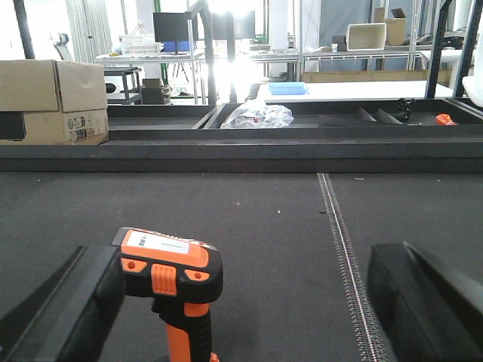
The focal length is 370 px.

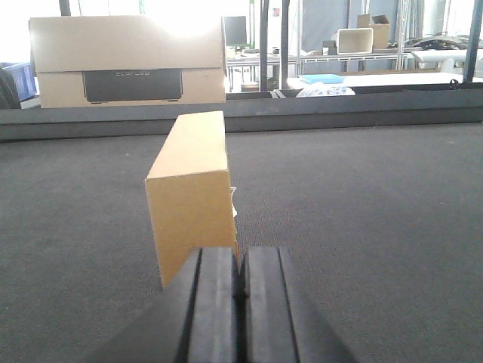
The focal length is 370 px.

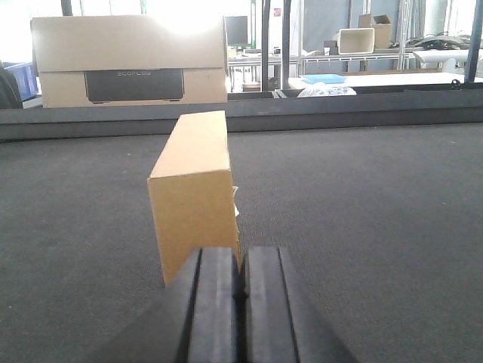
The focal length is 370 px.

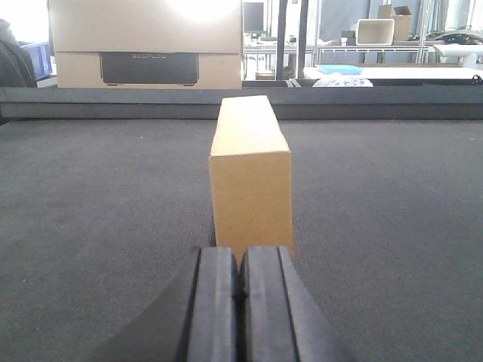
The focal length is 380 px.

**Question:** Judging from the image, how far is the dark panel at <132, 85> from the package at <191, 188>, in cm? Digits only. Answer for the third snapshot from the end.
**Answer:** 78.4

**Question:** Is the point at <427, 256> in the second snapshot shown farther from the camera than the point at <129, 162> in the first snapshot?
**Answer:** nope

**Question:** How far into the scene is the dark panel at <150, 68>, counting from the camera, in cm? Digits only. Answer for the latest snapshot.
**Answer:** 94.6

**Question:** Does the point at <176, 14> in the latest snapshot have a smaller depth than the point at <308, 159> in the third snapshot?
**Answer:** nope

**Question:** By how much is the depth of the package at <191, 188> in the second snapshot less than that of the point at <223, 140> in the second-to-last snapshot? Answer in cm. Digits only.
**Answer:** 7.6

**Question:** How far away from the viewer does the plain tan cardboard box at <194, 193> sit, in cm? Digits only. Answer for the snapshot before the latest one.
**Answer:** 24.5

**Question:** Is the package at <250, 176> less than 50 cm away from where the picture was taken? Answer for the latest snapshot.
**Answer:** yep

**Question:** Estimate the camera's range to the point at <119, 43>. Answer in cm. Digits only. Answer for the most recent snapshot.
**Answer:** 92.3

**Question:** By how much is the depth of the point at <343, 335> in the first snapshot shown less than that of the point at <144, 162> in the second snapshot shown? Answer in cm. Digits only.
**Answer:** 28.9

